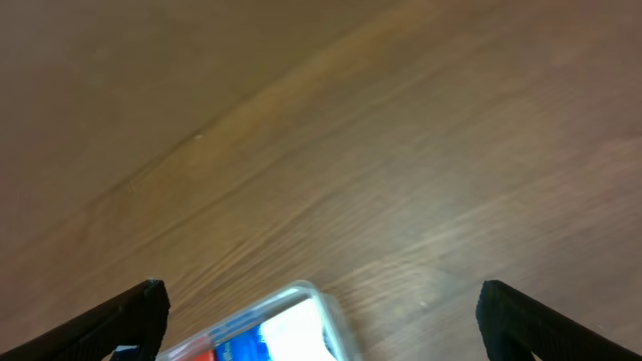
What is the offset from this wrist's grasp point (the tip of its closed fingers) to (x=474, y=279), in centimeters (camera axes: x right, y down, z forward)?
(18.2, 8.1, 28.0)

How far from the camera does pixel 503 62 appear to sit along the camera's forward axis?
0.443 metres

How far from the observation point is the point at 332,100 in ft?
1.750

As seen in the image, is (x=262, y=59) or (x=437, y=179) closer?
(x=437, y=179)

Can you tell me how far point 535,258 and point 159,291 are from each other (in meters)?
0.394

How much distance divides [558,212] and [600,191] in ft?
0.156

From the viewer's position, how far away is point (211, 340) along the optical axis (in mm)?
438

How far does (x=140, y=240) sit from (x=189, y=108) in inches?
10.22

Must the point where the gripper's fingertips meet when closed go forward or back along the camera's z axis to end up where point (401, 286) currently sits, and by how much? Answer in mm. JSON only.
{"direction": "forward", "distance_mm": 308}

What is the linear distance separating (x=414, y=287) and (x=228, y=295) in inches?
10.86

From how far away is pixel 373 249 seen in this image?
43.1cm

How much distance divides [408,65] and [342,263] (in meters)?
0.313

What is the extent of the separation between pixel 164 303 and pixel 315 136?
1.454 feet

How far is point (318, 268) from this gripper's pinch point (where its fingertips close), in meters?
0.368

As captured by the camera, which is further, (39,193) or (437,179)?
(39,193)

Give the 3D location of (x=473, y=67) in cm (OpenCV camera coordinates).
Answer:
(22.1, -15.8, 45.8)

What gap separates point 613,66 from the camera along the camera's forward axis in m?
0.390

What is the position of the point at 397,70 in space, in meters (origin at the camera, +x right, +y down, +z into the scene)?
(0.124, -0.169, 0.504)

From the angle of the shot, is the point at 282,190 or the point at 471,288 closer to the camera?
the point at 471,288

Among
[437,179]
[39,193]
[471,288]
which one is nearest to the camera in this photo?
[471,288]

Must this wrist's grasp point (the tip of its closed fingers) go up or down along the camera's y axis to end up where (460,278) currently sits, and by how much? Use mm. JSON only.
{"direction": "down", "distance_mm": 81}

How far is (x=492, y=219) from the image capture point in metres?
0.387

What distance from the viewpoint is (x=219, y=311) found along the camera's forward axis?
0.490 meters

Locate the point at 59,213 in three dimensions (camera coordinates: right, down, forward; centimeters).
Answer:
(-54.9, 7.2, 68.5)

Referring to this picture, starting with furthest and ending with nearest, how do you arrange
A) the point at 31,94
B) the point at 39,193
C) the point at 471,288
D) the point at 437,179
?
the point at 39,193, the point at 31,94, the point at 437,179, the point at 471,288

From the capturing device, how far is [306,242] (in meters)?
0.472

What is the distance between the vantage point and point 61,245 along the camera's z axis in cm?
68.7
